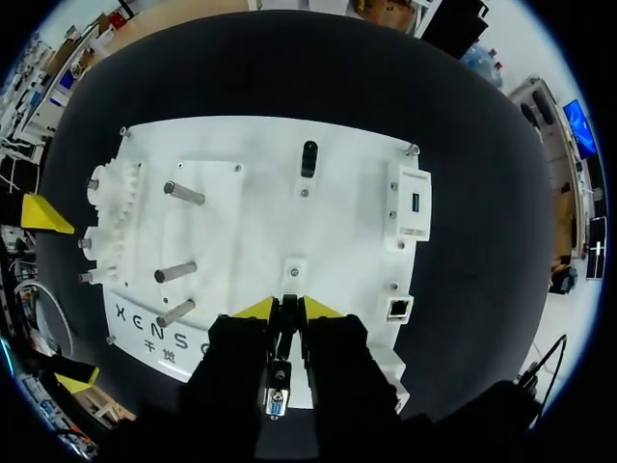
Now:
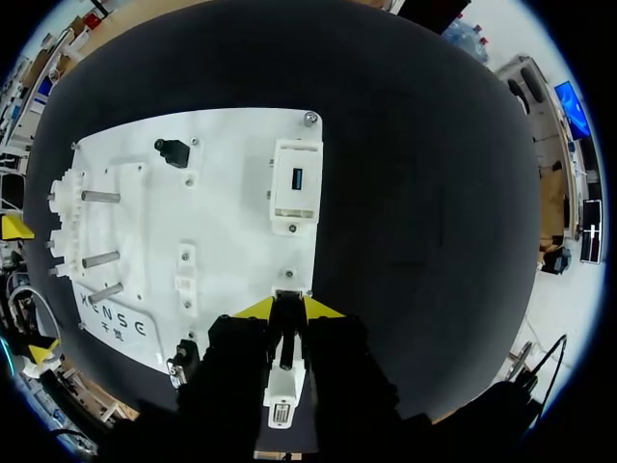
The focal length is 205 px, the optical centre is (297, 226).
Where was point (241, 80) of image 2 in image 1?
[341, 99]
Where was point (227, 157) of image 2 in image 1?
[342, 174]
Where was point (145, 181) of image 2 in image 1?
[243, 185]
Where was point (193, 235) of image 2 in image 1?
[305, 248]
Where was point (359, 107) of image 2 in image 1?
[437, 142]
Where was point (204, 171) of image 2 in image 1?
[320, 183]
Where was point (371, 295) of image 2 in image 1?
[442, 302]
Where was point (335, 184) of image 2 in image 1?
hidden
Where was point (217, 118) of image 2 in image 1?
[327, 132]
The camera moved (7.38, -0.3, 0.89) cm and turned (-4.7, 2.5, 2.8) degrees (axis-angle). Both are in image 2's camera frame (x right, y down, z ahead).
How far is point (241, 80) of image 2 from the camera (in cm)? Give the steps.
Match in image 1: (341, 99)
Lens distortion: too large to triangulate
Depth ~ 13.5 cm
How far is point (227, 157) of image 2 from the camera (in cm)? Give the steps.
Match in image 1: (342, 174)
Lens distortion: too large to triangulate
Depth ~ 13.2 cm
